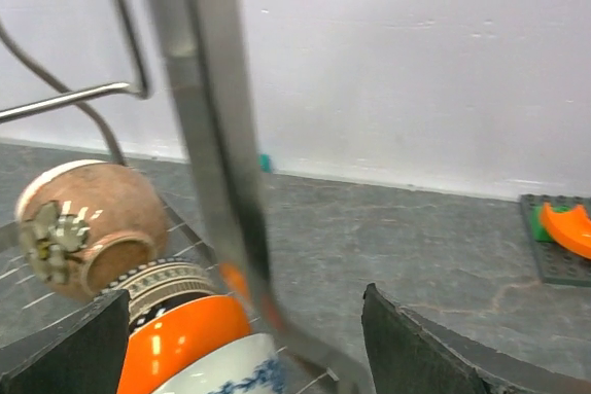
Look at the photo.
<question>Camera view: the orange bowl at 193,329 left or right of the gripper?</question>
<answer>It's left for the orange bowl at 193,329.</answer>
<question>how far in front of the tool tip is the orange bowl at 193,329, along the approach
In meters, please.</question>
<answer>That'd be 0.050 meters.</answer>
